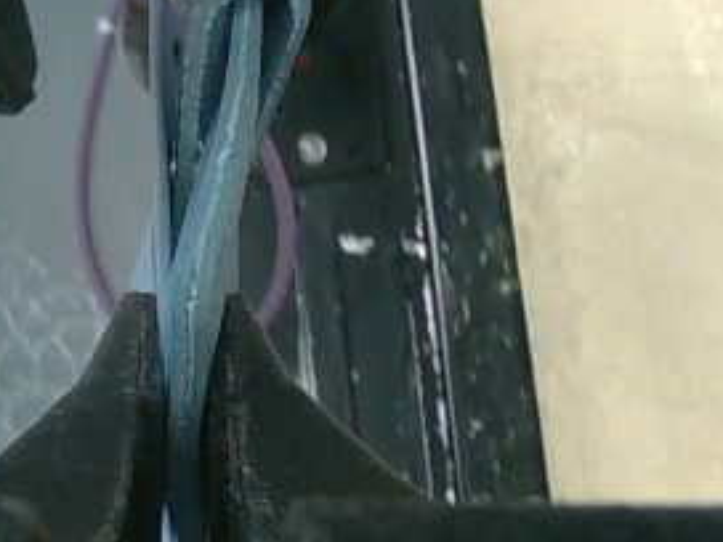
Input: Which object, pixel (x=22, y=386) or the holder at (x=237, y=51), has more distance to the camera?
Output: Pixel (x=22, y=386).
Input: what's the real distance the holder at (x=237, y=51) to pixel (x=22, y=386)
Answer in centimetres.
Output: ~46.9 cm.
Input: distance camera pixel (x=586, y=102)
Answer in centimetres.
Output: ~46.9 cm.
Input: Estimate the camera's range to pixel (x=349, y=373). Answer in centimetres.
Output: ~48.7 cm.
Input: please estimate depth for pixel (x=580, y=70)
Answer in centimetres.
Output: ~47.1 cm.
